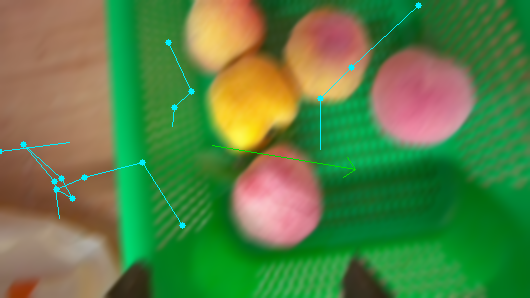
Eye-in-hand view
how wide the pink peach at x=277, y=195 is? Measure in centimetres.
approx. 6.4 centimeters
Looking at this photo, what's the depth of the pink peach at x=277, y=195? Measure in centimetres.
approx. 19.5 centimeters
